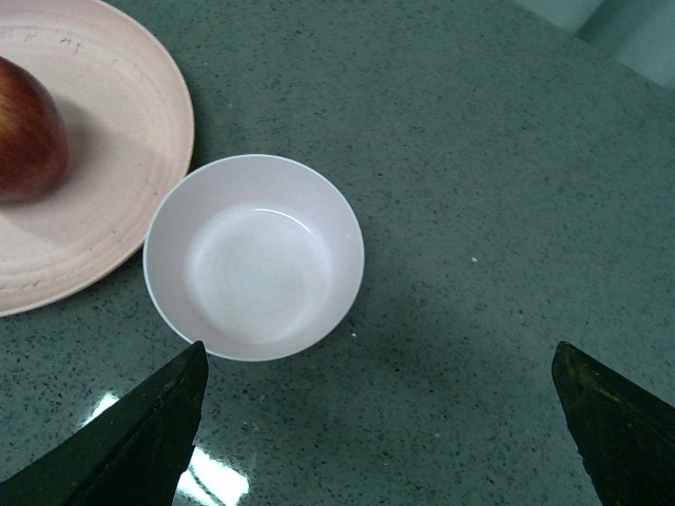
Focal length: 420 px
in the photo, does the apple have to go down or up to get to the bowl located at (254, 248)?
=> Down.
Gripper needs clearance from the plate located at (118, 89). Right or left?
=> Right.
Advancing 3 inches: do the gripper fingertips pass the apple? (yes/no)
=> No.
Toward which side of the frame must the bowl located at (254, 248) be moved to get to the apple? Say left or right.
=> Left.
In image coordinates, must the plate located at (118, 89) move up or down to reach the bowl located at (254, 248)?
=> Down.
